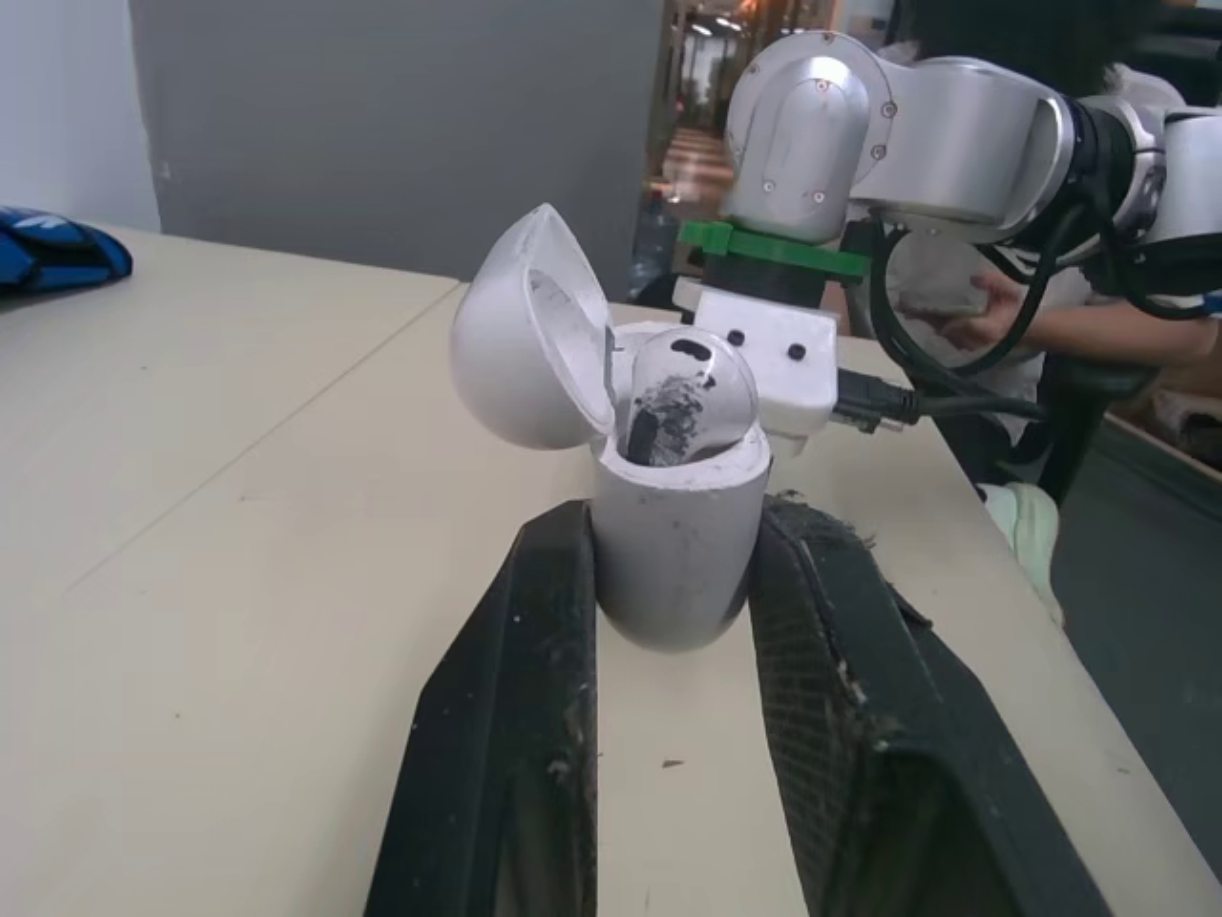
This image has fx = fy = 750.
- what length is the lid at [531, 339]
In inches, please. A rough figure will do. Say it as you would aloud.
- One inch.
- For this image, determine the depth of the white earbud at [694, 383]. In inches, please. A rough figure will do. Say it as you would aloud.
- Three inches.
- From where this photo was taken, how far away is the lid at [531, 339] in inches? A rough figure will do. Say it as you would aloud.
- Three inches.
